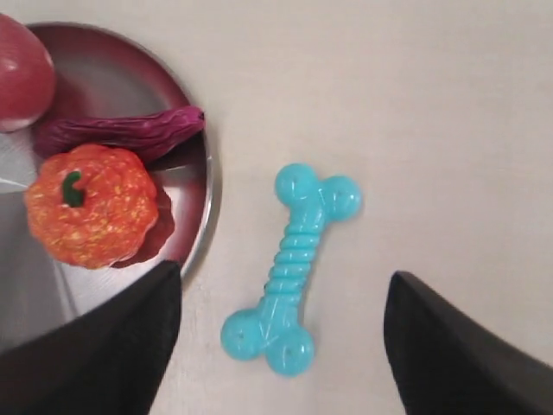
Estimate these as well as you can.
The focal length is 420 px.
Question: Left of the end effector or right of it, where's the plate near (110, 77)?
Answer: Left.

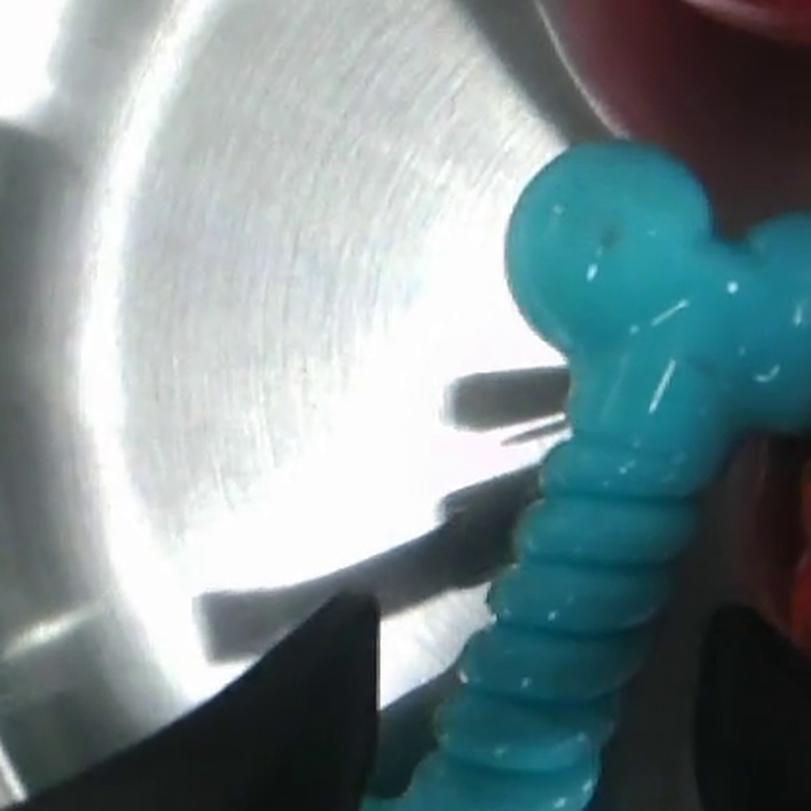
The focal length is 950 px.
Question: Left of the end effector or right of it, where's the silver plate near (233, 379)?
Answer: Left.

